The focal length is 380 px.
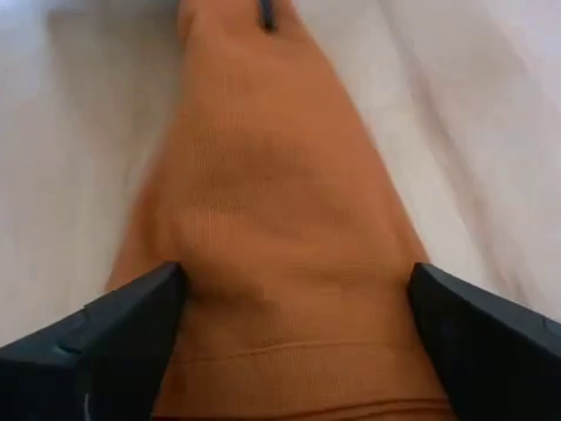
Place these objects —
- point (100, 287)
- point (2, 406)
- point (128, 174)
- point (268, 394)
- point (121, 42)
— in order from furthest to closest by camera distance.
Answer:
point (121, 42) → point (128, 174) → point (100, 287) → point (268, 394) → point (2, 406)

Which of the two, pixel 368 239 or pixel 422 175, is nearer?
pixel 368 239

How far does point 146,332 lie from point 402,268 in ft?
0.232

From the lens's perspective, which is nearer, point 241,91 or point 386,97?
point 241,91

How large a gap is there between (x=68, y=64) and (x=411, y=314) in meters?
0.170

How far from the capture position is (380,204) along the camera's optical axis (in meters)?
0.119

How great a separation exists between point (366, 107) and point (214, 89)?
0.062 m

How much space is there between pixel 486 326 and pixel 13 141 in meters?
0.166

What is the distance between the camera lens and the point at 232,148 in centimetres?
11.5

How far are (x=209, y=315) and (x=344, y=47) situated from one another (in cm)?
13.0

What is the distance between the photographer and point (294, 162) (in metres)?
0.116

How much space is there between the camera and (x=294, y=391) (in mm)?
90

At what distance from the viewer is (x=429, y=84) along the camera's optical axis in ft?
0.519

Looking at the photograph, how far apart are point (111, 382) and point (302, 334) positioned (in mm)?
47

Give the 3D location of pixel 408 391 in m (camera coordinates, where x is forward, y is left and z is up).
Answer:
(0.092, -0.031, -0.043)

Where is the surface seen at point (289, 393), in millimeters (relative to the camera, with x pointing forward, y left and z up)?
(90, -2, -43)

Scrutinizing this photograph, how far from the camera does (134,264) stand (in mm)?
113

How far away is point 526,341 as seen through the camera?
0.068 m

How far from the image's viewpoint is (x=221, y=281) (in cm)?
10.1

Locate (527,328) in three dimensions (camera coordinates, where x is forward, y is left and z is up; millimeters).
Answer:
(71, -45, -22)

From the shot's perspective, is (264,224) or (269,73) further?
(269,73)

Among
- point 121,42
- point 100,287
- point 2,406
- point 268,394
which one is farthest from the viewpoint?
point 121,42

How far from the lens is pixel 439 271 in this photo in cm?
10.2
